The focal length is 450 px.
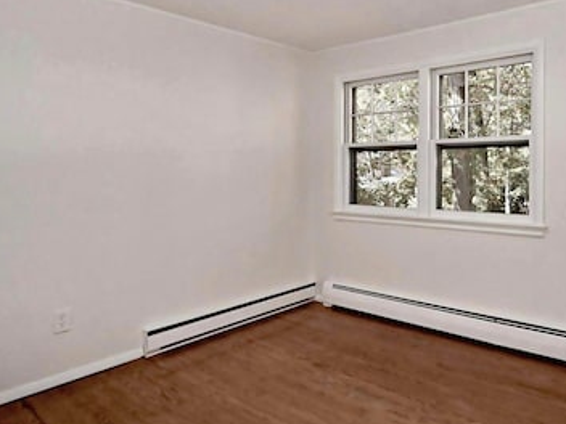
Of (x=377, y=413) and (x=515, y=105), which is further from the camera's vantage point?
(x=515, y=105)

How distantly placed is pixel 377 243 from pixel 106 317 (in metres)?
2.15

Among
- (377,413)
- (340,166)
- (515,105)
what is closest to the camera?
(377,413)

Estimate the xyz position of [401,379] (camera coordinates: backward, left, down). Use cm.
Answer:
(-280, -76, 107)

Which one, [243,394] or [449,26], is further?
[449,26]

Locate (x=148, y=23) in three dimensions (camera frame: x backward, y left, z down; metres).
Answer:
(-3.40, 0.91, -1.34)

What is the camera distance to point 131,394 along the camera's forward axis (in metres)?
2.93

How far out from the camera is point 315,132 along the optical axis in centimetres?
447

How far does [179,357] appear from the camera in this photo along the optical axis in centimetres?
342

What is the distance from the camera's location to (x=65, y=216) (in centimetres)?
312

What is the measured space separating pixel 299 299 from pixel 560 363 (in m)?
2.37

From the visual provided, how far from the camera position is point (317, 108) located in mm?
4451

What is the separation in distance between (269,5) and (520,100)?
1.93 meters

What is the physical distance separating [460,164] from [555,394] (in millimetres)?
1803

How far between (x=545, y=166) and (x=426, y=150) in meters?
0.98

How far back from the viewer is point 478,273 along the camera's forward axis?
3.27 meters

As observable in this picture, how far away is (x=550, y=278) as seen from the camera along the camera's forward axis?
2.86 meters

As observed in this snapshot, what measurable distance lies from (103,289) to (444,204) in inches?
101

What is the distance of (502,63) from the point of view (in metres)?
3.12

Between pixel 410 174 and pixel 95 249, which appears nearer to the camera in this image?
pixel 95 249

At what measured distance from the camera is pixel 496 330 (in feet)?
10.1

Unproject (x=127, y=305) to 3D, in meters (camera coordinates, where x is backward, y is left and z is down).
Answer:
(-3.41, 1.02, 0.64)

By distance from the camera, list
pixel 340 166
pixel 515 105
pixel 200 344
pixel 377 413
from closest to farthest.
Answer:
pixel 377 413 < pixel 515 105 < pixel 200 344 < pixel 340 166
